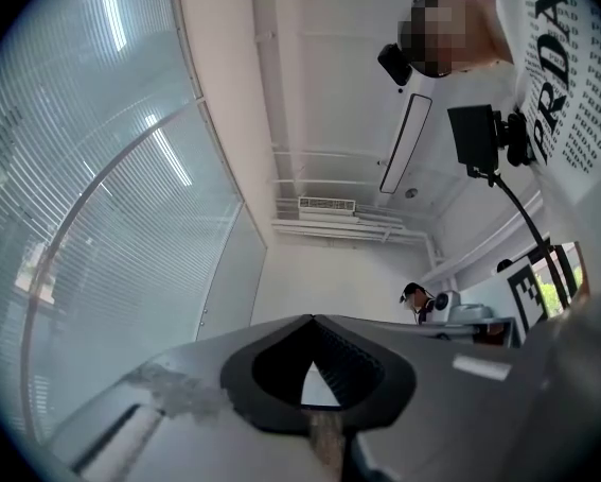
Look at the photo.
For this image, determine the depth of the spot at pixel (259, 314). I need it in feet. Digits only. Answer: 7.2
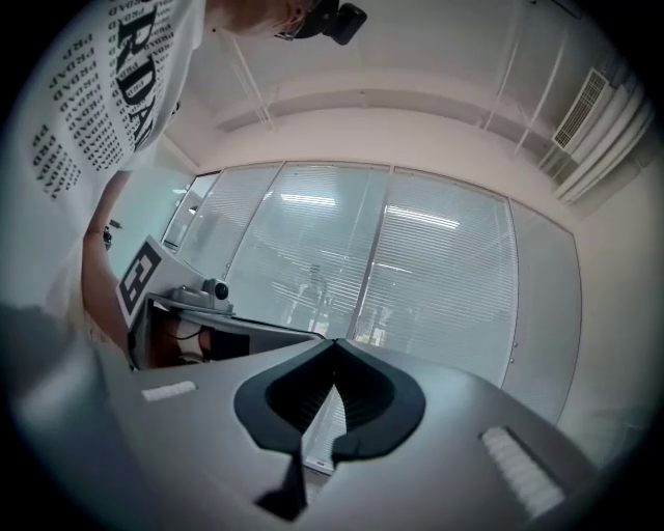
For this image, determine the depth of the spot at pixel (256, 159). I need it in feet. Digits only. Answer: 4.5
